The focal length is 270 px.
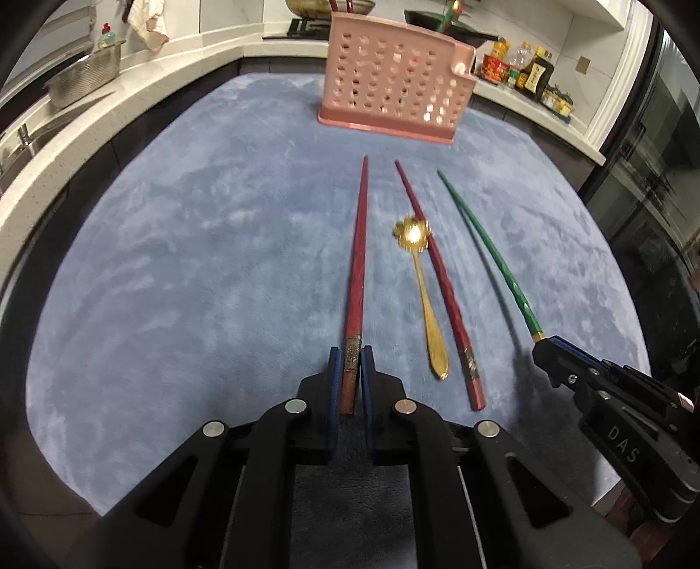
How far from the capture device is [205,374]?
0.128m

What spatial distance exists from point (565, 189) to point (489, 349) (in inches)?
16.24

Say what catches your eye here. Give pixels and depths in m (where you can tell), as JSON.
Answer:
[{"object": "gold spoon", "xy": [425, 301], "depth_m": 0.175}, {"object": "red chopstick", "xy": [357, 263], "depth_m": 0.179}, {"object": "metal colander", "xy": [83, 78]}]

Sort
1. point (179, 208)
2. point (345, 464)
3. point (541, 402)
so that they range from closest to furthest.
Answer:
point (345, 464)
point (541, 402)
point (179, 208)

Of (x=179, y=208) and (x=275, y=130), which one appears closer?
(x=179, y=208)

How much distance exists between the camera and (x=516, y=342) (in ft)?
0.551

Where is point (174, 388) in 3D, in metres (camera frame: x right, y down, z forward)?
(-0.099, 0.059, 0.119)

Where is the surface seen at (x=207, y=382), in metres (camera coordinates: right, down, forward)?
(-0.079, 0.054, 0.126)

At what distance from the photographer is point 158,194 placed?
19.3 centimetres

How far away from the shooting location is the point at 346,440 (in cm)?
12.3

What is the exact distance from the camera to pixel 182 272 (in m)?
0.157

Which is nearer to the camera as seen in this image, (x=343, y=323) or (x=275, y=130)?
(x=343, y=323)

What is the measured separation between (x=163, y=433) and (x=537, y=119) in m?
1.051

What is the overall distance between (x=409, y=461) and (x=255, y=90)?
50.4 centimetres

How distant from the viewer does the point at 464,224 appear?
8.86 inches

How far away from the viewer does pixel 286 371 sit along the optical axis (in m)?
0.138

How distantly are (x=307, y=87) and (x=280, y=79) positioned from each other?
0.273 ft

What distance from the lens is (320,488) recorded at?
0.351 feet
